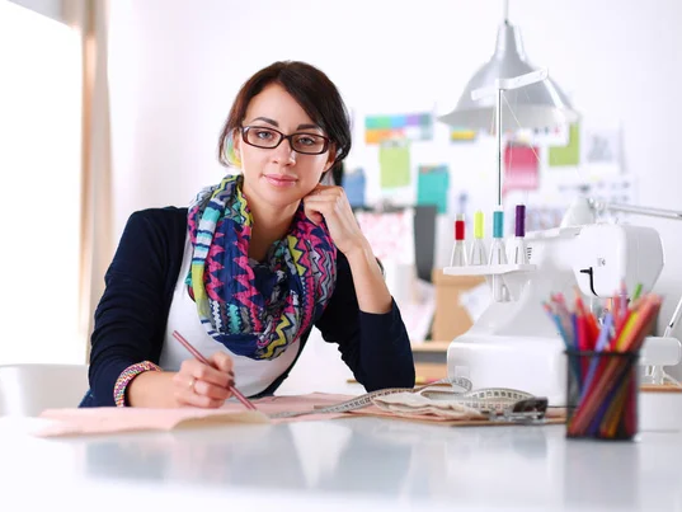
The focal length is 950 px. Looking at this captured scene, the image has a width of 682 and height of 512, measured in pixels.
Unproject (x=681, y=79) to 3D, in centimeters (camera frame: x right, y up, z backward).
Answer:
(153, 79, -427)

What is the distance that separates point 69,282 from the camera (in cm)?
441

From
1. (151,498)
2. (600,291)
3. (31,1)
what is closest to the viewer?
(151,498)

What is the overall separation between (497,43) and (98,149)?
2555 mm

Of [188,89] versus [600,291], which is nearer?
[600,291]

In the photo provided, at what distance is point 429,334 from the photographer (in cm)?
435

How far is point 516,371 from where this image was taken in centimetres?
151

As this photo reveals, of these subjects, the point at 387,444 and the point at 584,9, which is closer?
the point at 387,444

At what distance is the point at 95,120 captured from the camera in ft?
14.8

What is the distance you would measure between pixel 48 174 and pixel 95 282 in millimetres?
558

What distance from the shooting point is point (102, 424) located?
97 cm

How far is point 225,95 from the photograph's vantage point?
191 inches

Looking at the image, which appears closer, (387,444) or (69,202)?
(387,444)

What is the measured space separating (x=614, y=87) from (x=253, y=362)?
3100mm

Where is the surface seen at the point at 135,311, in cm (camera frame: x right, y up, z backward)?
(-34, -9, -159)

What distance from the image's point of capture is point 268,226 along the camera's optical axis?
1.84 meters

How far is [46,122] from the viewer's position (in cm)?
428

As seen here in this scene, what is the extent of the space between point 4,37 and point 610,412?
3647mm

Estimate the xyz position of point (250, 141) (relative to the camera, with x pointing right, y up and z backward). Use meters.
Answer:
(-0.16, 0.20, -1.69)

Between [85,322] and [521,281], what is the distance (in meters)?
3.14

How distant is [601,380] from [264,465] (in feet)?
1.18

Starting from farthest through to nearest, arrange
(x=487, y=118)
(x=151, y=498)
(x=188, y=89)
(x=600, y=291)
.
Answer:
(x=188, y=89), (x=487, y=118), (x=600, y=291), (x=151, y=498)

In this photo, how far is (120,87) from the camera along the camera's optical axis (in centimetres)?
494
